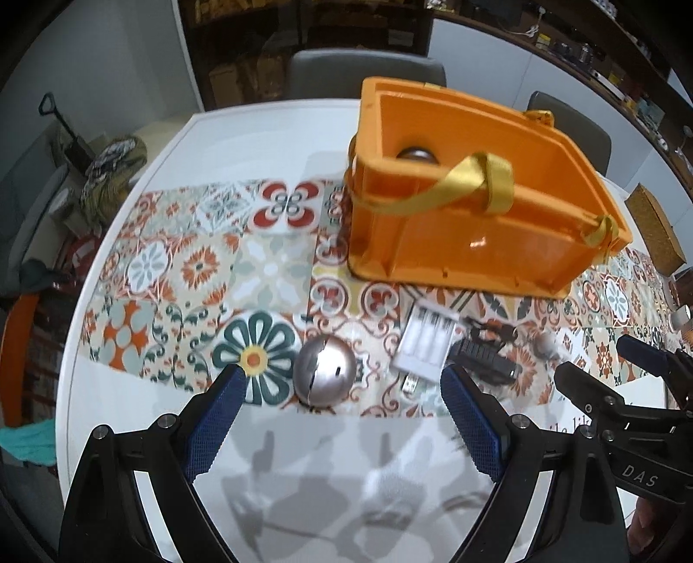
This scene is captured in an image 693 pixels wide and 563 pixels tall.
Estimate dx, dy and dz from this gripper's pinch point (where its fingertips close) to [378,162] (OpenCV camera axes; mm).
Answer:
(22, -116, 18)

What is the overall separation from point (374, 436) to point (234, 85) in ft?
4.079

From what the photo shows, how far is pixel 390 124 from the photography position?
0.892 feet

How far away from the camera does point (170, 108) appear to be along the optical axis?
3.212 feet

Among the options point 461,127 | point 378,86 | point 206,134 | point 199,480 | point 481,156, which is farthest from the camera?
point 206,134

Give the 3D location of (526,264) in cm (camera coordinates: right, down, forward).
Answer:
(19.5, -3.2, 23.4)

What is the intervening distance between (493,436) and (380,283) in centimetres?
22.2

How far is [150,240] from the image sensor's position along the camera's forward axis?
306 mm

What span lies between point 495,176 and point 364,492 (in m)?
0.269

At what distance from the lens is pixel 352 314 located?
0.863 feet

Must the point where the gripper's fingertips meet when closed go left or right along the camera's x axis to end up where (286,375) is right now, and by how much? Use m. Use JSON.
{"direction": "left", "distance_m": 0.052}

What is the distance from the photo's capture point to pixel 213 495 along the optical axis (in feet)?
0.589

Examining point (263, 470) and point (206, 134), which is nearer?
point (263, 470)

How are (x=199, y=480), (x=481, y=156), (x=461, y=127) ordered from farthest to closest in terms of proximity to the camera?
1. (x=461, y=127)
2. (x=199, y=480)
3. (x=481, y=156)

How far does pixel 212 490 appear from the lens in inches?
7.16

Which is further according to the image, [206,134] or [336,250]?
[206,134]

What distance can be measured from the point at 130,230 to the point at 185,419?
0.404 m

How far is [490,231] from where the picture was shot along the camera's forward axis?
0.630 ft

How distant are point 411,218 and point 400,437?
18.8 cm

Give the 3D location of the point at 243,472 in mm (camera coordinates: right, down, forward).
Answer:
(-92, 164, 193)

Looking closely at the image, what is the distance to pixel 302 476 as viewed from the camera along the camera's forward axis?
0.195 metres

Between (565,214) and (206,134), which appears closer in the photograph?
(565,214)

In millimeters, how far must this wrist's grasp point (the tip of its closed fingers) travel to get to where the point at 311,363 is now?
89

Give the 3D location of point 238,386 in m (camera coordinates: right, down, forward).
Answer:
(-0.045, 0.039, 0.103)

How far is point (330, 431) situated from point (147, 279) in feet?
0.942

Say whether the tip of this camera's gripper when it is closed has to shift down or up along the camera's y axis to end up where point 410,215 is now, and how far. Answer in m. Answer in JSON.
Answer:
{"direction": "up", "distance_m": 0.094}

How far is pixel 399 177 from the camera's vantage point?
0.151 m
